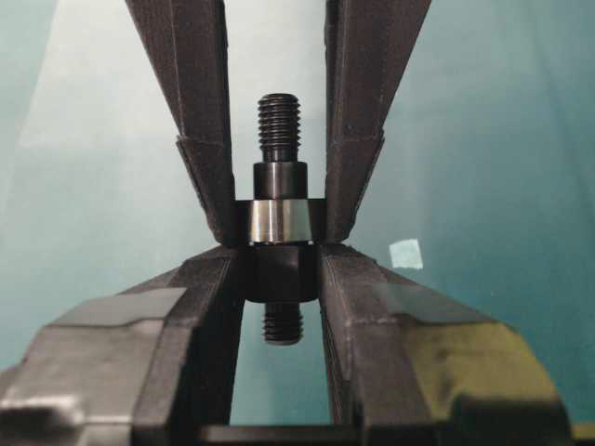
How far away does the washer near column 280, row 222 sit from the point where this was shot? Answer in cm.
=> 15
Does the spot at pixel column 14, row 275 fall at a range of less than 11 cm from the camera?
=> No.
Between the shaft near column 276, row 271 and the spot at pixel column 52, row 57, how much farther out is the latter? Answer in cm.
=> 13
If you measured straight from the spot at pixel column 44, row 72 to the washer near column 280, row 222 with a ruler, what would you get? Answer in cm.
=> 18
I want to know how far the spot at pixel column 175, row 201 is from the camera. Answer in cm.
=> 23
The spot at pixel column 44, row 72 and the spot at pixel column 59, row 288: which of them is farther from the lens?
=> spot at pixel column 44, row 72
Taking depth into account, what's the distance between the shaft near column 276, row 271 and the spot at pixel column 175, row 201? Answer in cm.
=> 9
